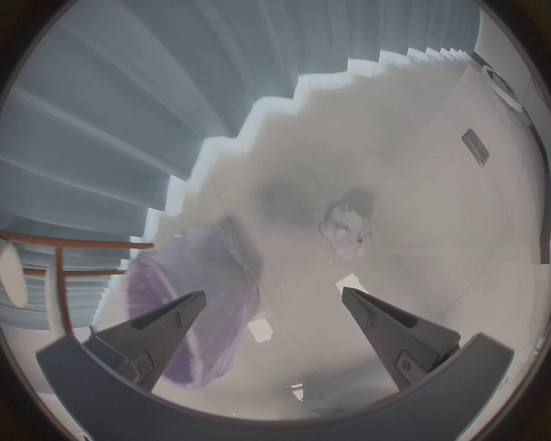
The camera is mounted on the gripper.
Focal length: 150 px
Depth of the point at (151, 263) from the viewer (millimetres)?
163 millimeters

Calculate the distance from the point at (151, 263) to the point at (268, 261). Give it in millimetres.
256 millimeters

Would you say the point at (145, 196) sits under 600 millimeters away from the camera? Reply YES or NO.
YES

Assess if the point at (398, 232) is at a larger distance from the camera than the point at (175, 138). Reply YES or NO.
NO

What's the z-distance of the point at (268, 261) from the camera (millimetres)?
362 millimeters

